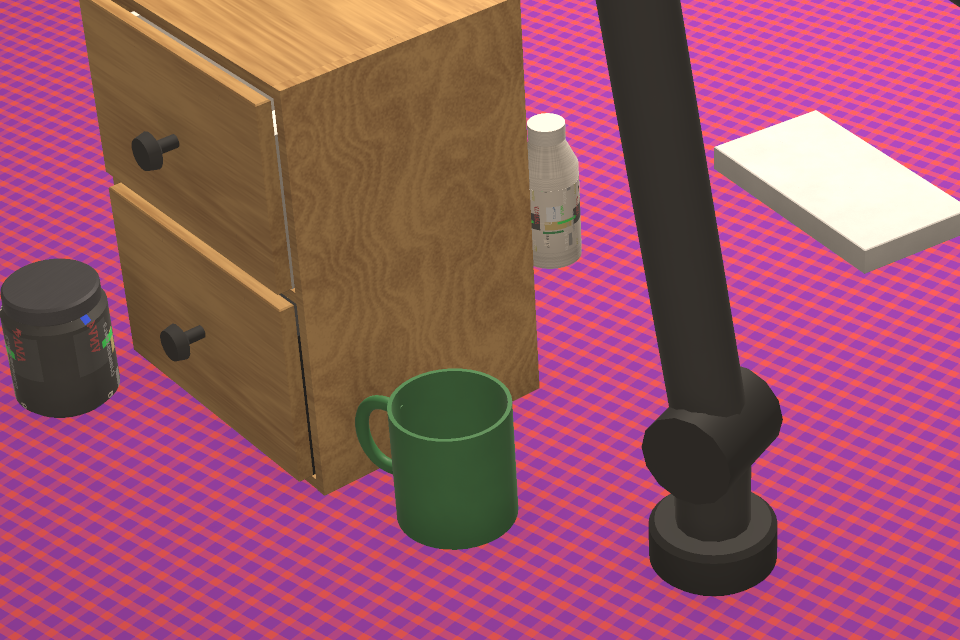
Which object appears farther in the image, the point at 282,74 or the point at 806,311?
the point at 806,311

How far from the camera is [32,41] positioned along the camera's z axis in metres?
2.412

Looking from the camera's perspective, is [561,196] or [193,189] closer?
[193,189]

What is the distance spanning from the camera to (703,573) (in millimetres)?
1664

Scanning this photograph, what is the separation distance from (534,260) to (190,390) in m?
0.313

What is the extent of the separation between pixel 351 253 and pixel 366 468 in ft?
0.591

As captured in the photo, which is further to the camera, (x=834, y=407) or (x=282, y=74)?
(x=834, y=407)

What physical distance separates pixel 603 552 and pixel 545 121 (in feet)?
1.338

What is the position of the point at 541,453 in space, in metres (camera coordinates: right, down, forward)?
(0.044, 0.096, 1.821)

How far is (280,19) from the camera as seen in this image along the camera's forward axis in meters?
1.698

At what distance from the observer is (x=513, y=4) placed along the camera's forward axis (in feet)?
5.606

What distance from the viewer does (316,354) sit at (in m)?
1.730

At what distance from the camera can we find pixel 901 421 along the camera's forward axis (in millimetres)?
1830

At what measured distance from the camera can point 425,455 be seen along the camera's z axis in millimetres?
1694

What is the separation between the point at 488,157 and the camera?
1754 mm

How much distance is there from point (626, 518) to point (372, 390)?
0.200 meters

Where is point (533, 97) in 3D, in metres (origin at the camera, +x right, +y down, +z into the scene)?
(0.048, -0.200, 2.266)
